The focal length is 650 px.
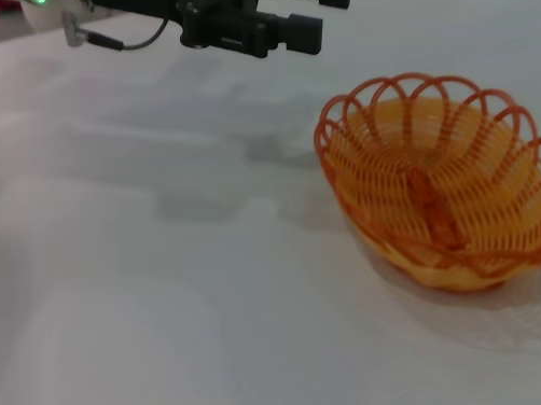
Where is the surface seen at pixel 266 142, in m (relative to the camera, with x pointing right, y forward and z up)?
(-0.003, 0.460, 0.042)

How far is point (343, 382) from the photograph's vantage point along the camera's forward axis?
0.29 meters

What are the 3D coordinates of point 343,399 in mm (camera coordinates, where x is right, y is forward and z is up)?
(31, 283, -85)

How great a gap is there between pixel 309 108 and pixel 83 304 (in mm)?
229

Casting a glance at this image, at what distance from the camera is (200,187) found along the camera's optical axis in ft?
1.40

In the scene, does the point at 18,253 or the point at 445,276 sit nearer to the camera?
the point at 445,276

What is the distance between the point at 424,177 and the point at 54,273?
22.4 centimetres

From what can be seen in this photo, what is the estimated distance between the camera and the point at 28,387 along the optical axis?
1.025 ft

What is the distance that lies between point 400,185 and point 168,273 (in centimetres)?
14.8

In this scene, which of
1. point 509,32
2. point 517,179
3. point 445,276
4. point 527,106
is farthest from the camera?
point 509,32

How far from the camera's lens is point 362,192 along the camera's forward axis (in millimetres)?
380

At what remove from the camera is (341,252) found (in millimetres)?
357

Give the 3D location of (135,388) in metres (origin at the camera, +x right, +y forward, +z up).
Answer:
(-0.061, 0.303, -0.085)

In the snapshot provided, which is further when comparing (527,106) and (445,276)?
(527,106)

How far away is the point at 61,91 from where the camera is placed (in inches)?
22.41

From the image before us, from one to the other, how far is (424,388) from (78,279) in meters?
0.20

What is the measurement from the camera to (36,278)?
0.37 metres

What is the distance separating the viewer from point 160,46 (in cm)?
62.3

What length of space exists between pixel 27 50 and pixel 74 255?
13.74 inches

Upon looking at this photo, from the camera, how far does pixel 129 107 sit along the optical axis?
0.53 metres

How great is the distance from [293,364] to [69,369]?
107 mm

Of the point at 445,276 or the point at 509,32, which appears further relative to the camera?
the point at 509,32

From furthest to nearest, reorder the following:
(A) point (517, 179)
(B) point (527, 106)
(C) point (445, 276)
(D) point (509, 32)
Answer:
(D) point (509, 32) → (B) point (527, 106) → (A) point (517, 179) → (C) point (445, 276)
